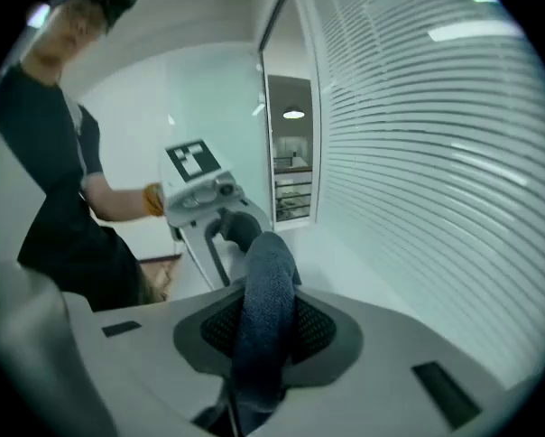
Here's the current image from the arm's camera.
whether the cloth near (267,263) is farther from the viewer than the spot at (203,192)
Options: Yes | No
No
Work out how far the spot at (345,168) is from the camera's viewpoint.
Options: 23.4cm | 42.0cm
42.0cm
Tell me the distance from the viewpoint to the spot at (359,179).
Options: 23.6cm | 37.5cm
37.5cm
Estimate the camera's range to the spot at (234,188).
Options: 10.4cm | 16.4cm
16.4cm
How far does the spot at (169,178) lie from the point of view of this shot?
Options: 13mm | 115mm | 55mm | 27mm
115mm
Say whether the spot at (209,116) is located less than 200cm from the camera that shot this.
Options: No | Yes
Yes
